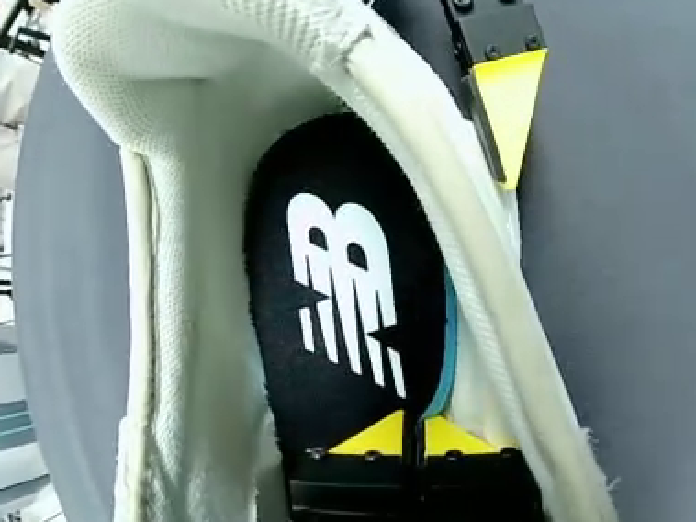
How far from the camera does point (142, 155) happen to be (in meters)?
0.073

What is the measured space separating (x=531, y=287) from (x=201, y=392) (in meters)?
0.104

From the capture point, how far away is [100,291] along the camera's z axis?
211 mm

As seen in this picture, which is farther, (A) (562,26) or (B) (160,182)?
(A) (562,26)

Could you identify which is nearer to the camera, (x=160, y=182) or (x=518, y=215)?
(x=160, y=182)

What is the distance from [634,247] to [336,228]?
0.098 meters

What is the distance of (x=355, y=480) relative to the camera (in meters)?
0.075

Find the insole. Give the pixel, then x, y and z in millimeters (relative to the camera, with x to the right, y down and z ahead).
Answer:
(342,287), at (-2, 7, 103)

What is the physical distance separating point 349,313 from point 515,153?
0.061 metres

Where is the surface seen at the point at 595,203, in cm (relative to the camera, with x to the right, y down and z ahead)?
(8.3, -2.0, 11.0)

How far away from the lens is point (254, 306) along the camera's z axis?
0.111 metres

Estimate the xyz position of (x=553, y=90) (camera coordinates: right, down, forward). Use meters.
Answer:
(0.073, -0.064, 0.117)

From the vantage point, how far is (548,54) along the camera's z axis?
0.387ft

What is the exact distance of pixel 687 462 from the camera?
3.42 inches

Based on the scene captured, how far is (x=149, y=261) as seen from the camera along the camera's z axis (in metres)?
0.075

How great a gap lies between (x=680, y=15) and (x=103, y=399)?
0.381m

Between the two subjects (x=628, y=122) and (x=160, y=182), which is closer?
(x=160, y=182)

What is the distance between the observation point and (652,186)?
0.101 meters
